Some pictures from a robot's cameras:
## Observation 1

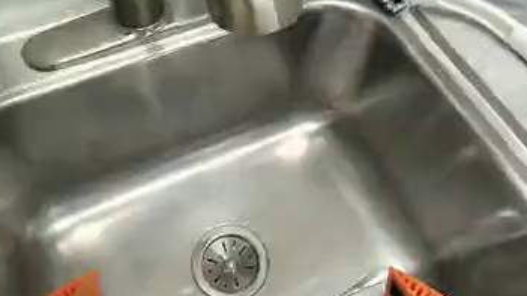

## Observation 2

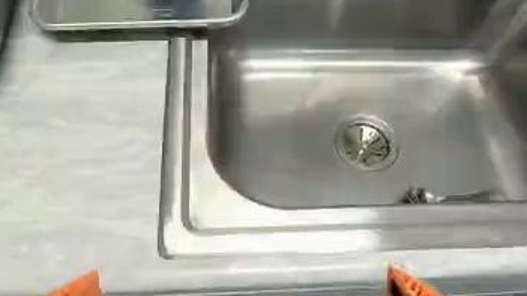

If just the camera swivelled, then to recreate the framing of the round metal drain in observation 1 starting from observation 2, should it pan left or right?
right
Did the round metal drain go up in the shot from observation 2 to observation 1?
no
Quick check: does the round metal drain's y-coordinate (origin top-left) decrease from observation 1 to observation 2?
yes
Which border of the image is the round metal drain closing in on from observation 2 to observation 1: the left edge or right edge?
left edge
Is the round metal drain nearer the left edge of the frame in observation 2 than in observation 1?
no
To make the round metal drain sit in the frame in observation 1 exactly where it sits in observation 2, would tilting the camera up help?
no
